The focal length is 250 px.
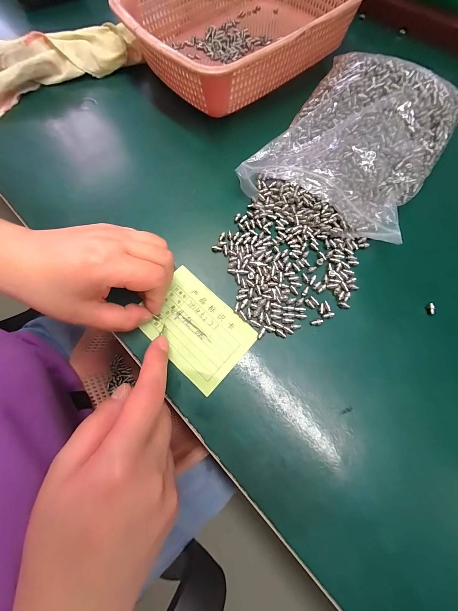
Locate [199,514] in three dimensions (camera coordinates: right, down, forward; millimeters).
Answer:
(-42, 270, 370)

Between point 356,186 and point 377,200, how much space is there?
26 millimetres

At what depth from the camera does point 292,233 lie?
24.5 centimetres

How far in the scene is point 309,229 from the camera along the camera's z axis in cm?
24.6

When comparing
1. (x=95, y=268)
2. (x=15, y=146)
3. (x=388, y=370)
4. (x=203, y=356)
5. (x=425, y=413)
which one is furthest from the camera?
(x=388, y=370)

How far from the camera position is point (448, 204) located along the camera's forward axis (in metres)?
0.903

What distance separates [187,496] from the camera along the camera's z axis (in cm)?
35.4

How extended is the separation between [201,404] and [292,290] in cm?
12.3

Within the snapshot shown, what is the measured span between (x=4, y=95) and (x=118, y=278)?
1.122 feet

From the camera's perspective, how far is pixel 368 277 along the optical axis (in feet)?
3.424

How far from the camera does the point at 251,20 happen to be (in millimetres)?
346

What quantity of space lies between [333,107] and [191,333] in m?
0.282

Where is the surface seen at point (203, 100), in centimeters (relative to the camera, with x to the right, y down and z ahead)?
(-3.2, -24.6, 26.3)

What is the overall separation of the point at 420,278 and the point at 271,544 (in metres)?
1.071

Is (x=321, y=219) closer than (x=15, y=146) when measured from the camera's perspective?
Yes

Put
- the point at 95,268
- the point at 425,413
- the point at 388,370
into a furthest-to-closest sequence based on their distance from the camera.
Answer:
the point at 388,370
the point at 425,413
the point at 95,268

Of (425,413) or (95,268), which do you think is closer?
(95,268)

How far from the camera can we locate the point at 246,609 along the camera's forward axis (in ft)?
2.983

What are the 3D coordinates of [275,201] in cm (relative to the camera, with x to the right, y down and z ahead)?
(4.7, -11.3, 25.0)

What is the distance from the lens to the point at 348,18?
0.889 feet

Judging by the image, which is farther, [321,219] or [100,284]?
[321,219]

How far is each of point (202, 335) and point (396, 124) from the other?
288mm

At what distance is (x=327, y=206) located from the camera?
0.810 ft
